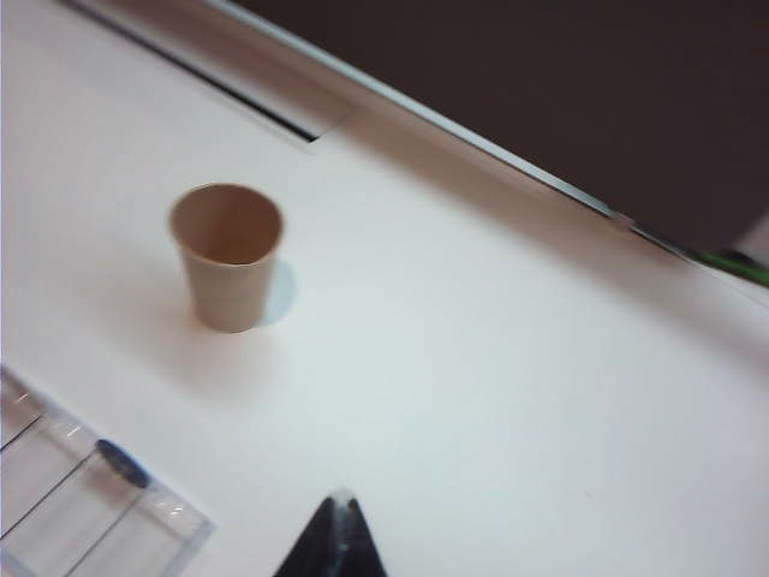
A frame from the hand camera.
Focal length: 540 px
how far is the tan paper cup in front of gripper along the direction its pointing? Roughly 11.9 inches ahead of the tips.
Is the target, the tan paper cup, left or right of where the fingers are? Looks like left.
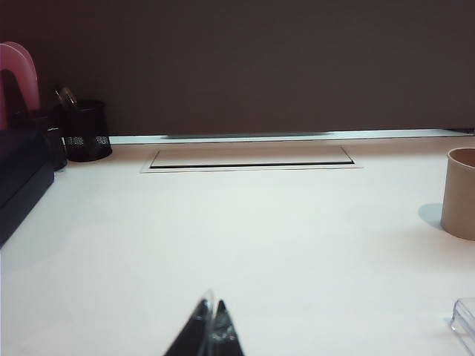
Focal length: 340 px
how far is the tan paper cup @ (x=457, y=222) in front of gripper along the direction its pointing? Roughly 10.2 inches ahead of the tips.
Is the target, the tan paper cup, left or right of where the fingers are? Looks like right.
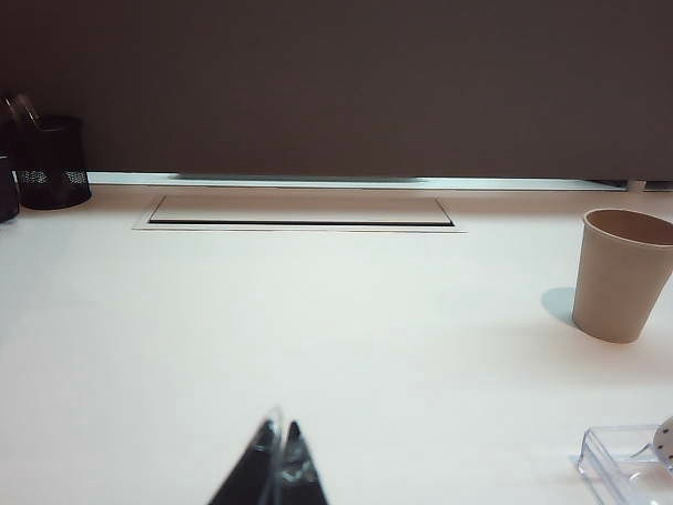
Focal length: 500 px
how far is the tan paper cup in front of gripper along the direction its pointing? Roughly 10.2 inches ahead of the tips.
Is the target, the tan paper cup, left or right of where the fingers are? Looks like right.
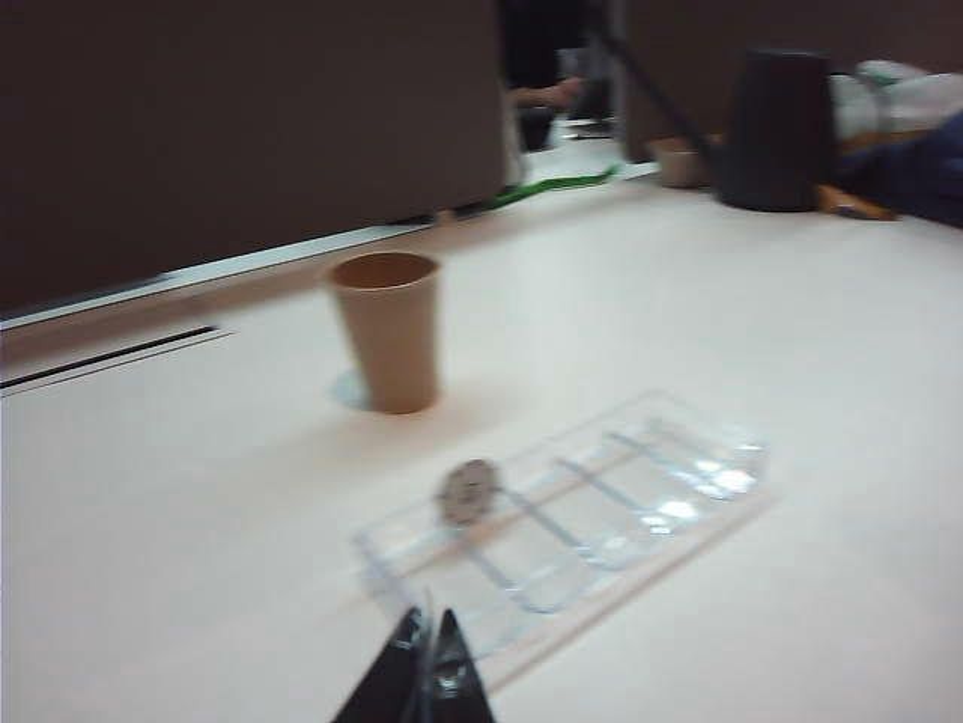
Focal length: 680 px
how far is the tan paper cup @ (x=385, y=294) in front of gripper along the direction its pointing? Roughly 11.9 inches ahead of the tips.
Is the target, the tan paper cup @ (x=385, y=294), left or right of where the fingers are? Looks like left.
